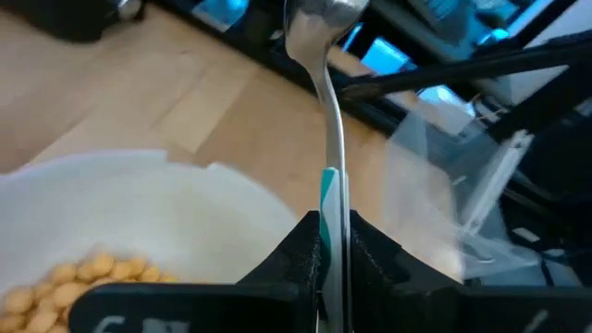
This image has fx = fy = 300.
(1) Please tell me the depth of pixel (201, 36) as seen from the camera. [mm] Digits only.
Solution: 391
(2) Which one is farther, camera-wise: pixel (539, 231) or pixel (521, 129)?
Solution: pixel (539, 231)
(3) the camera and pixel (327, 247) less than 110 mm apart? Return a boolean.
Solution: true
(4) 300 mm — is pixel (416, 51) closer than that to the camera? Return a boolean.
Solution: false
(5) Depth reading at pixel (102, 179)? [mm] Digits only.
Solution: 152
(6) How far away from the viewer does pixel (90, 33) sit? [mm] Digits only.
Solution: 302
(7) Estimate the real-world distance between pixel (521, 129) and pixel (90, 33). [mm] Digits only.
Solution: 518
